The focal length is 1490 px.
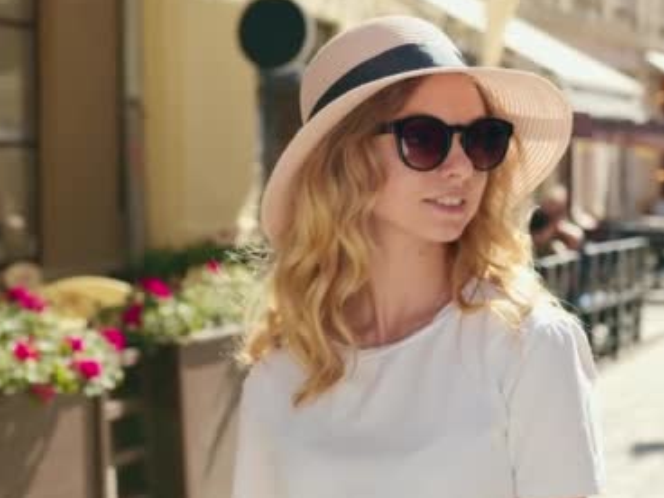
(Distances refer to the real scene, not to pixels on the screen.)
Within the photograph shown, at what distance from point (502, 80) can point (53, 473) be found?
10.6ft

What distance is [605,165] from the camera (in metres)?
25.7

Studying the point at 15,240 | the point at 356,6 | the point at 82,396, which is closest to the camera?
the point at 82,396

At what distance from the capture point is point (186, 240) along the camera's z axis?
35.7ft

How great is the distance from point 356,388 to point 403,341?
0.33 feet

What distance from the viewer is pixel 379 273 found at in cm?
233

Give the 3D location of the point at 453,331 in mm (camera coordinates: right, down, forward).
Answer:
(178, 120, 2172)

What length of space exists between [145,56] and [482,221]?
8550 mm

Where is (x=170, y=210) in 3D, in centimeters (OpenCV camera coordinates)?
(-118, -28, 1080)

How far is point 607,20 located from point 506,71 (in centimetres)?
2371

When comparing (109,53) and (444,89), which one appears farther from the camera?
(109,53)

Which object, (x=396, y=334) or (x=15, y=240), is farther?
(x=15, y=240)

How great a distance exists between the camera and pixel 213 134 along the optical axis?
446 inches

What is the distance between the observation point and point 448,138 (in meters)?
2.22

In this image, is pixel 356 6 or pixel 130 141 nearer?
pixel 130 141

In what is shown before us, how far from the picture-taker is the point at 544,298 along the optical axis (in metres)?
2.18

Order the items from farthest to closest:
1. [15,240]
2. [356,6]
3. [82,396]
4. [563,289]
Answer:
[356,6] → [563,289] → [15,240] → [82,396]

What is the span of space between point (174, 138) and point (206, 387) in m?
4.96

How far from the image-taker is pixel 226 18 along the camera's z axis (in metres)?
11.4

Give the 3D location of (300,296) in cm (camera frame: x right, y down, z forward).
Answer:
(-5, 8, 238)

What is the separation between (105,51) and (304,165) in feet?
26.5

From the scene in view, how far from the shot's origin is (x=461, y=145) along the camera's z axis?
2.24m

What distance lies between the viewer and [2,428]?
15.8 feet
